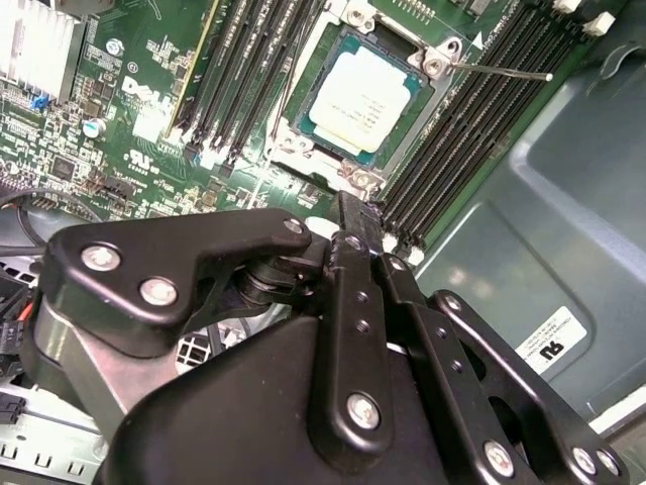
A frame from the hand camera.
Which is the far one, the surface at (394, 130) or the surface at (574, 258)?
surface at (394, 130)
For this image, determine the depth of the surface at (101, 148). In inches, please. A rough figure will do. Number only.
9
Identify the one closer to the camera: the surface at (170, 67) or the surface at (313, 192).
surface at (170, 67)
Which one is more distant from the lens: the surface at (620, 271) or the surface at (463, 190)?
surface at (463, 190)
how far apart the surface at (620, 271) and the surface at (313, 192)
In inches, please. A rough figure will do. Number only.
6
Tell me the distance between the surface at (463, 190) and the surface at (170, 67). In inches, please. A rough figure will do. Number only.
7
